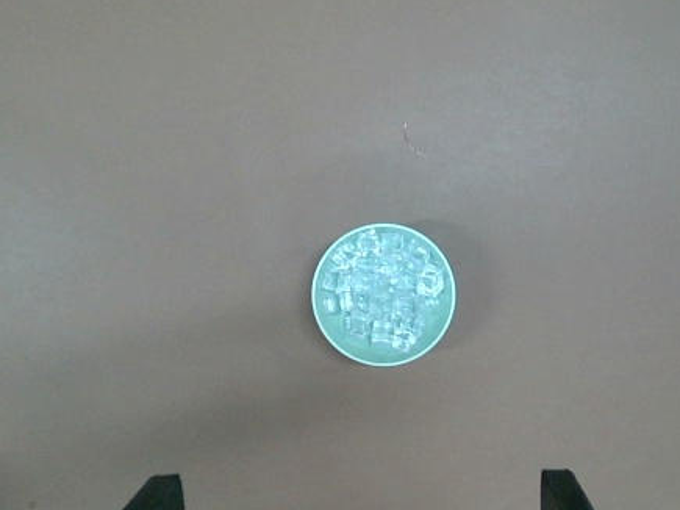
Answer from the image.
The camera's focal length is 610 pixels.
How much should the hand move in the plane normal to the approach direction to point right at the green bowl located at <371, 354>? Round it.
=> 2 centimetres to the left, 8 centimetres down
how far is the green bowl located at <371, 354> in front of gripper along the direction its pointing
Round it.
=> 41 centimetres
